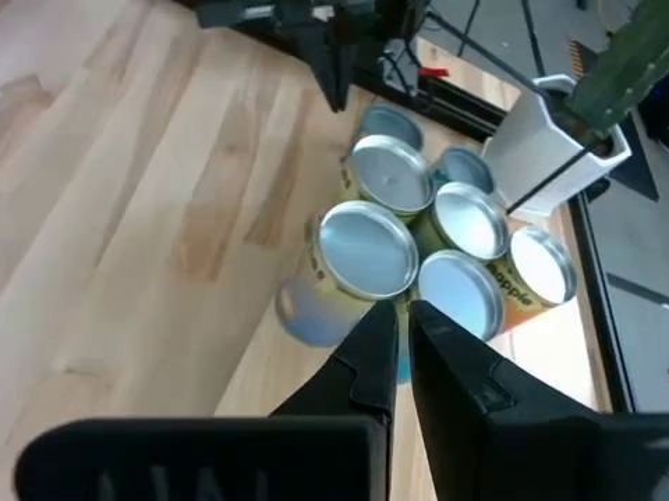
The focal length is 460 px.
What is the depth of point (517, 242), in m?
0.347
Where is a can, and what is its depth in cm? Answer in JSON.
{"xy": [533, 272], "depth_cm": 33.7}
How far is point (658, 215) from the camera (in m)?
2.588
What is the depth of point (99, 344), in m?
0.310
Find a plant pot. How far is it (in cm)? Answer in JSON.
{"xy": [530, 146], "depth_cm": 49.9}
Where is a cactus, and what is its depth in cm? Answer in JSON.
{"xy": [654, 41], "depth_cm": 40.8}
